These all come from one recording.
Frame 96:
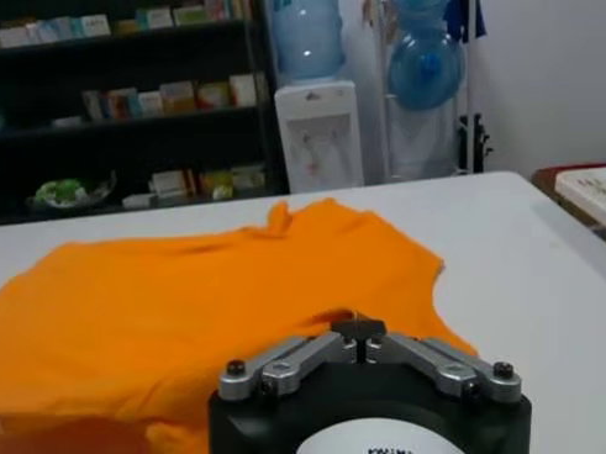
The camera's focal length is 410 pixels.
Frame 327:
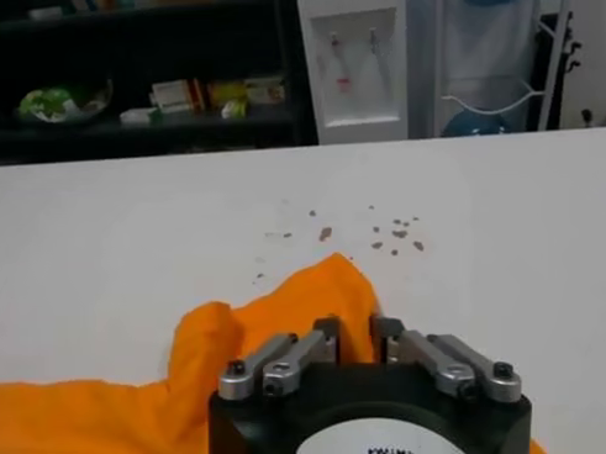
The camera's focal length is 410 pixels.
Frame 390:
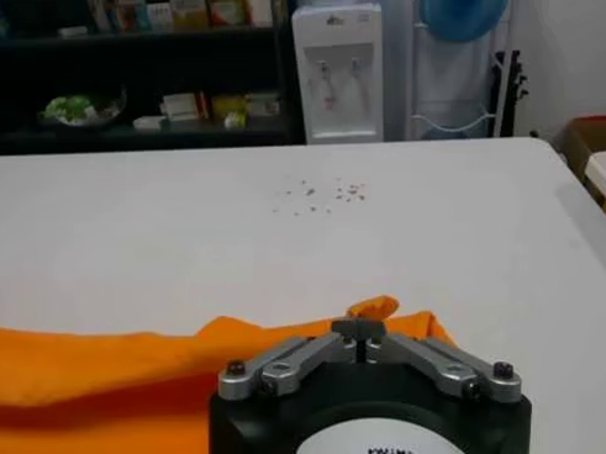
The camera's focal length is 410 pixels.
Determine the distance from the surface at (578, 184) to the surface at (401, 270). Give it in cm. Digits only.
27.1

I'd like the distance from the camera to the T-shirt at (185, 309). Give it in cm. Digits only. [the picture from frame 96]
44.1

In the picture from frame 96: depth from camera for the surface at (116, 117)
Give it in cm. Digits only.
184.0

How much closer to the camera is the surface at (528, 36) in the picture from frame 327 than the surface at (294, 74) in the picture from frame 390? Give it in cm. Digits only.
37.3

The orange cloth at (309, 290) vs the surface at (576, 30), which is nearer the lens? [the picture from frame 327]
orange cloth at (309, 290)

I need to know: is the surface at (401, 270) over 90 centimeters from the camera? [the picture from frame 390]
no

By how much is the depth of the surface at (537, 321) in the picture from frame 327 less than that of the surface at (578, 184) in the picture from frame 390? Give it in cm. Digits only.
25.9

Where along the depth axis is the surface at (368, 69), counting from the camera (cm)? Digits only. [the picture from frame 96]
174.7

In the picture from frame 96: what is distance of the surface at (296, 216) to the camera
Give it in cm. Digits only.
62.2

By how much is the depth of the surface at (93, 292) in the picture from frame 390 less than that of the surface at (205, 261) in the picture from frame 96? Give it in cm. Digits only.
11.3

